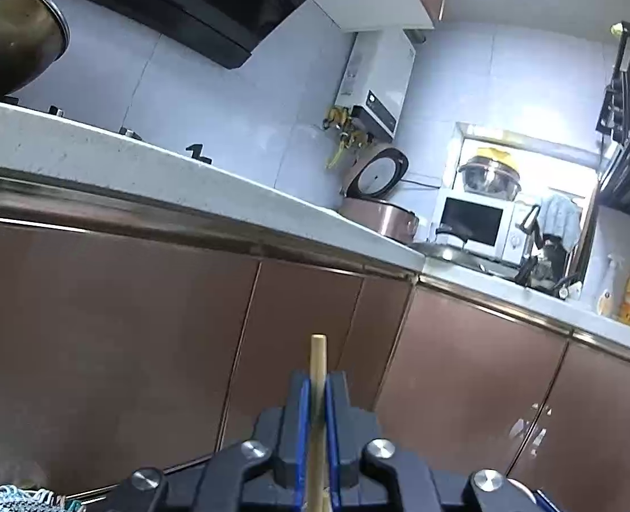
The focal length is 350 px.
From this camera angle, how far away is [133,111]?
0.728m

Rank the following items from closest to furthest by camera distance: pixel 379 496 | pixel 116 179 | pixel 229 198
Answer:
pixel 379 496 < pixel 116 179 < pixel 229 198

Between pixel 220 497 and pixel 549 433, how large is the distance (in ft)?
3.050

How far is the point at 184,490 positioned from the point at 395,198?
62.02 inches

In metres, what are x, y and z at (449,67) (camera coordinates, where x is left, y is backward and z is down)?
(-0.664, -1.485, -0.964)

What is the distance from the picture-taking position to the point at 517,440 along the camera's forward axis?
2.253 feet

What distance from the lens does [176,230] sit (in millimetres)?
315

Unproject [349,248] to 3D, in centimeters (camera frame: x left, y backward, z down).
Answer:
(-5.5, -56.4, -1.3)

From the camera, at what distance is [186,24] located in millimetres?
697

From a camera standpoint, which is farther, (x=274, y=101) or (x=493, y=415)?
(x=274, y=101)

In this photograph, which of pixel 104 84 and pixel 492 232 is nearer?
pixel 104 84

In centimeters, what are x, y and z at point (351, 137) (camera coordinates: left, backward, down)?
(-15.1, -138.7, -49.5)

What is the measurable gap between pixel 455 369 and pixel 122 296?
0.801 m

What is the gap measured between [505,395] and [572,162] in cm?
114.7

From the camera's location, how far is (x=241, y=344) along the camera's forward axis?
1.416 feet

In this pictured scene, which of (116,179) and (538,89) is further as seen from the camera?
(538,89)

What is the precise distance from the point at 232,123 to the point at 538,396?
113.1cm

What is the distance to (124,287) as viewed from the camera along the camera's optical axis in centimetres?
28.2

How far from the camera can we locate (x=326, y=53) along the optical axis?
1.213 metres

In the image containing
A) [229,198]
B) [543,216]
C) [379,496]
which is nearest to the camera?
[379,496]

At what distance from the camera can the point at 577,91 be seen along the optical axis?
113.6 centimetres

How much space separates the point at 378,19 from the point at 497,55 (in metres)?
0.715

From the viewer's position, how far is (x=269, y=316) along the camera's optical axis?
461 millimetres
